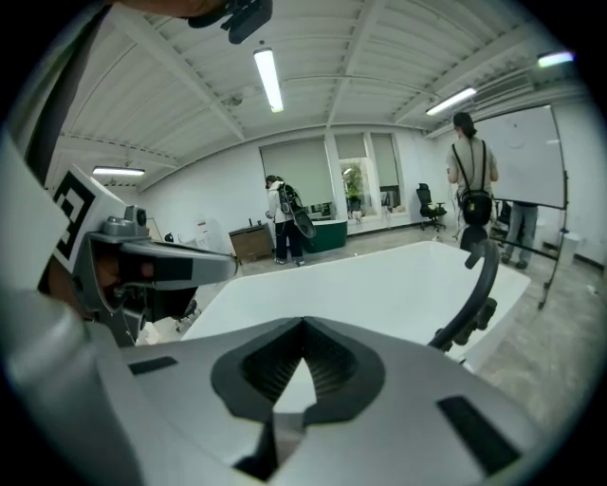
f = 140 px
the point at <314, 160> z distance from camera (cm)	304.8
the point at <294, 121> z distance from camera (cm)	250.0
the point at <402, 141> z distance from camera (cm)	283.7
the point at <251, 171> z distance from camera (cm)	290.3
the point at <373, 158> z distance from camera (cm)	296.2
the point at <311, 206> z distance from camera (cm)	334.5
